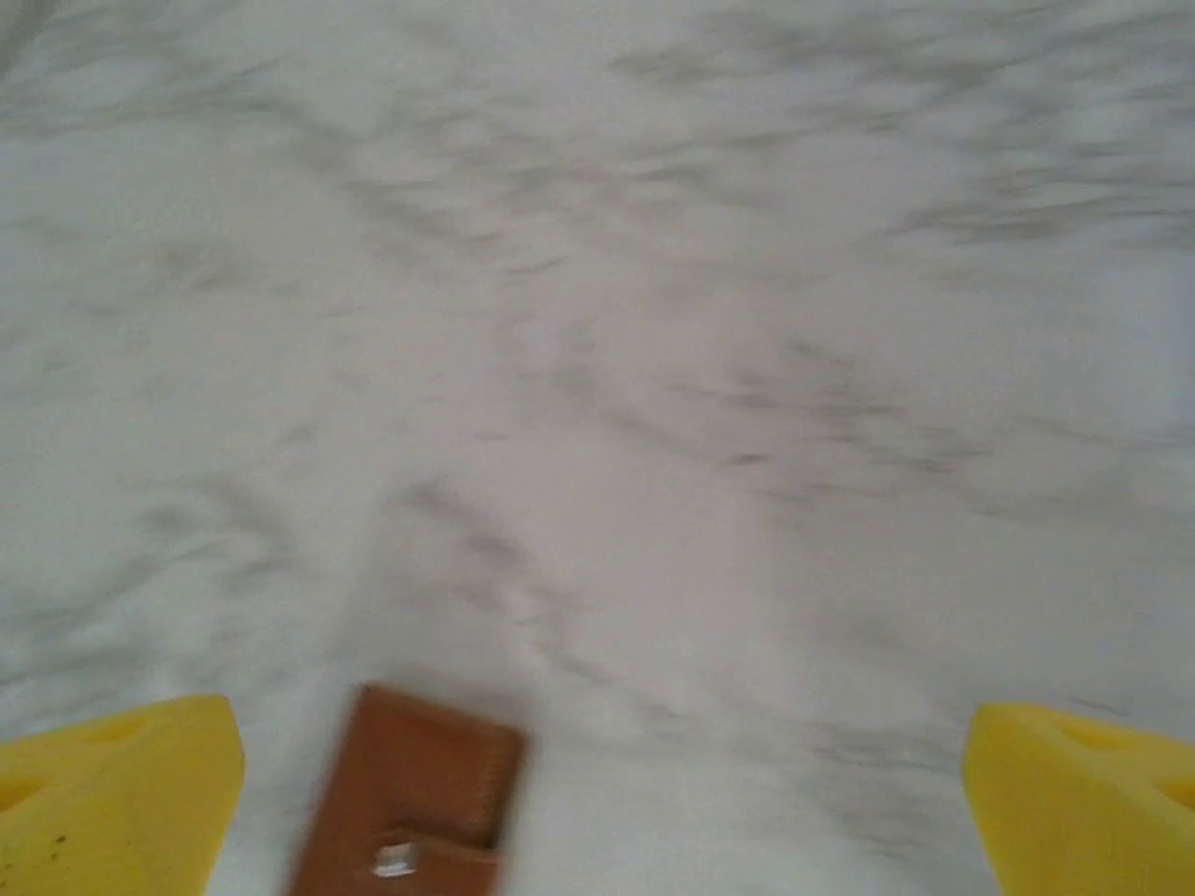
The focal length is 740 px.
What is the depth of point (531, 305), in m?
0.368
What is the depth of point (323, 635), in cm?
32.6
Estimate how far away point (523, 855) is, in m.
0.269
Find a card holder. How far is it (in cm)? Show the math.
Position in the image: (413, 794)
Opposite edges: (326, 788), (500, 839)
Span in the image = √((500 − 326)² + (839 − 788)²) = 181 px
Actual span ≈ 6.9 cm
Distance from the camera = focal length × actual span / span in the image = 740 × 6.9 / 181 = 28.2 cm
